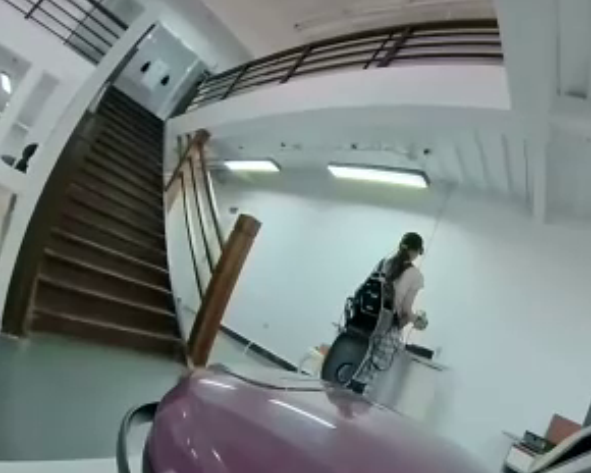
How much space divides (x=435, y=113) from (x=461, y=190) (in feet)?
4.16

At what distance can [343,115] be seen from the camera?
276.8cm

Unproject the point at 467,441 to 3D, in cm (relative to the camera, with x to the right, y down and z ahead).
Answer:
(134.0, 169.1, 189.6)

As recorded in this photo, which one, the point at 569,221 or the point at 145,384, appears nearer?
the point at 145,384

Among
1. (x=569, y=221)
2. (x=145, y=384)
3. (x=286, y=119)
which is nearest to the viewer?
(x=145, y=384)

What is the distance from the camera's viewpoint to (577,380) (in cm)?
152.7

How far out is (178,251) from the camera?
521.9 cm

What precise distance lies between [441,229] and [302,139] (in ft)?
6.60

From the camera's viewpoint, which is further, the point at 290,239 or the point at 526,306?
the point at 290,239

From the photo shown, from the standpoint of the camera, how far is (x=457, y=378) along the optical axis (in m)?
2.21

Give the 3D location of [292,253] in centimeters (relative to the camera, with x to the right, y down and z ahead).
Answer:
(-4.2, 22.1, 423.5)

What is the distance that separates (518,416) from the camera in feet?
5.62

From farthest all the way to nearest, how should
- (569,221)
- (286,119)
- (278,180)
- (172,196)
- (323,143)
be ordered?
(278,180) → (172,196) → (323,143) → (286,119) → (569,221)

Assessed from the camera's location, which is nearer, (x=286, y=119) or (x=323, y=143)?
(x=286, y=119)

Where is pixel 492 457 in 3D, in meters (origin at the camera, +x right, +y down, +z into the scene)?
(1.490, 1.773, 1.696)

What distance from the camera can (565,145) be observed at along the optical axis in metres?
1.74

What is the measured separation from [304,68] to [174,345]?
3231mm

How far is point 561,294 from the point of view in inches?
75.77

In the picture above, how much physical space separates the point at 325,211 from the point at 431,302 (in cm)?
194.8

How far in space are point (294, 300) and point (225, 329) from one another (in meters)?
1.34

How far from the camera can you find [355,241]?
362.6cm

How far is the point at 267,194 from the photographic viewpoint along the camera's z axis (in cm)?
515.1

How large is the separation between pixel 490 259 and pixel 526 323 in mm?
712
